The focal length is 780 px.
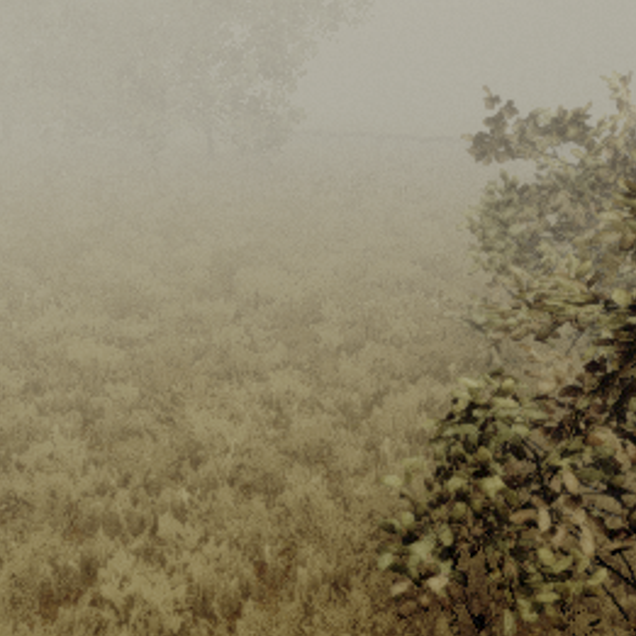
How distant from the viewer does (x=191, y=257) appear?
542 inches

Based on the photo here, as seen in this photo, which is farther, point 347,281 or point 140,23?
point 140,23

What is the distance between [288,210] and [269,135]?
7.94 m

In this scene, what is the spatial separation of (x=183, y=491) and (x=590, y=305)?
3.60 m

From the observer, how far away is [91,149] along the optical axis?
29.9 metres

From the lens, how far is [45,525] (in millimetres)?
5529

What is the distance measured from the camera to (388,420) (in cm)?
812

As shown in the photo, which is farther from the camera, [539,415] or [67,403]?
[67,403]

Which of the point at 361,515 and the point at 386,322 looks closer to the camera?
the point at 361,515

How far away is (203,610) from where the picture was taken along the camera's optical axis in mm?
5538

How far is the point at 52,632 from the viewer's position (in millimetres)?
4881

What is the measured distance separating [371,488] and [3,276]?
8.20 meters

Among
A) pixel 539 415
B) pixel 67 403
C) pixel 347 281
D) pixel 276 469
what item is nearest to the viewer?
pixel 539 415

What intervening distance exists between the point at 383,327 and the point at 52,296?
195 inches

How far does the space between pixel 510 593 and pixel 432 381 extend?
4.69 m

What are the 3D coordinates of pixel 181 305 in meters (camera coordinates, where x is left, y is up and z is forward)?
(2.05, 0.19, 11.39)

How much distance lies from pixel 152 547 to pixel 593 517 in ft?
10.9

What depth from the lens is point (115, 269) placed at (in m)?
13.3

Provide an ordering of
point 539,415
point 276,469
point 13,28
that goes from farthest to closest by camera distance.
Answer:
point 13,28 → point 276,469 → point 539,415

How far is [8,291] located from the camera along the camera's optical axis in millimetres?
11492

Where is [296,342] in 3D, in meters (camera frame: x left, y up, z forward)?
(0.33, -0.32, 10.47)
